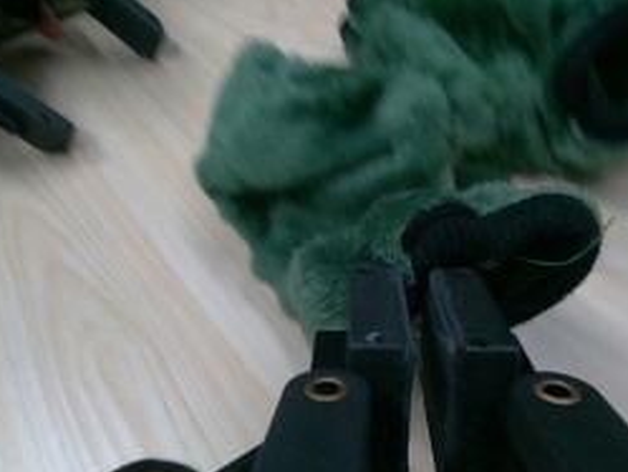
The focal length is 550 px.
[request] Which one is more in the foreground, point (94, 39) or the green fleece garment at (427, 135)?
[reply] green fleece garment at (427, 135)
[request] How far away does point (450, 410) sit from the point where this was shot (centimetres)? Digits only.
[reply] 7.4
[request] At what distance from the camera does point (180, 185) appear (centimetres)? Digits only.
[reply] 24.5
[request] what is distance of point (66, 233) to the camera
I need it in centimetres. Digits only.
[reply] 23.6
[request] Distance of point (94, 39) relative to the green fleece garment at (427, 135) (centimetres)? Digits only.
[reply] 25.5
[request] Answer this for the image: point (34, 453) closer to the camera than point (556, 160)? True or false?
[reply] True.
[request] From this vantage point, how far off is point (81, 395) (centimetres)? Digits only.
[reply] 18.3
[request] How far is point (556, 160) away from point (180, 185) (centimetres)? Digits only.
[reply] 15.5
